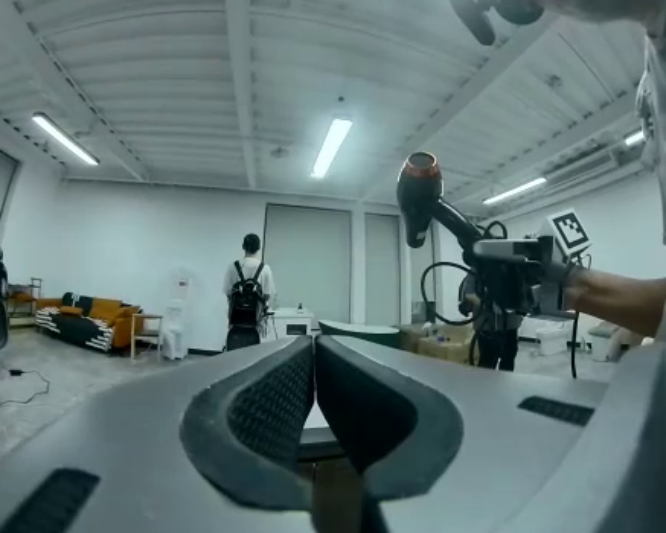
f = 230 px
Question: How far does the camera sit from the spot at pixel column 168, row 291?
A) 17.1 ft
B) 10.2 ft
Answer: B

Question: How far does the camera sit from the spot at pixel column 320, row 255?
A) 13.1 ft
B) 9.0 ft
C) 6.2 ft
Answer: A

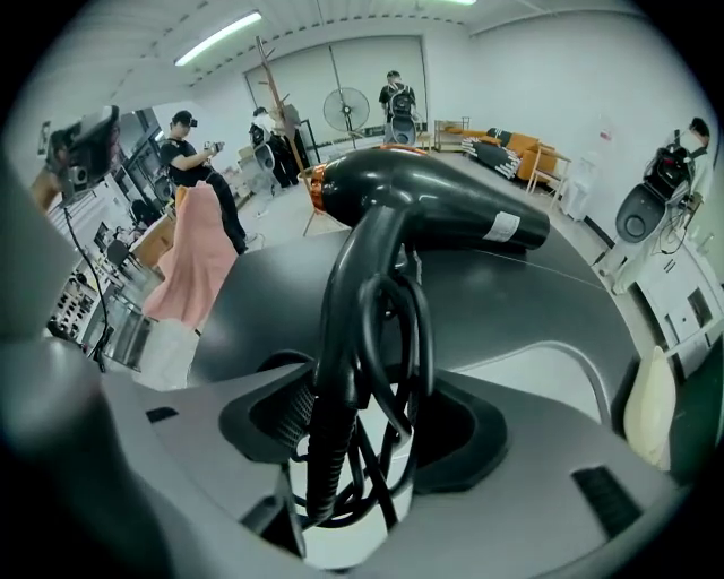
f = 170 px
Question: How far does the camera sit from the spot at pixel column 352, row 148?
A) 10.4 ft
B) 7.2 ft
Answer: A

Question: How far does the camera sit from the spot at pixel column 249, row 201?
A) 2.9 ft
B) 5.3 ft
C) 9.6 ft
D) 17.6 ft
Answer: C

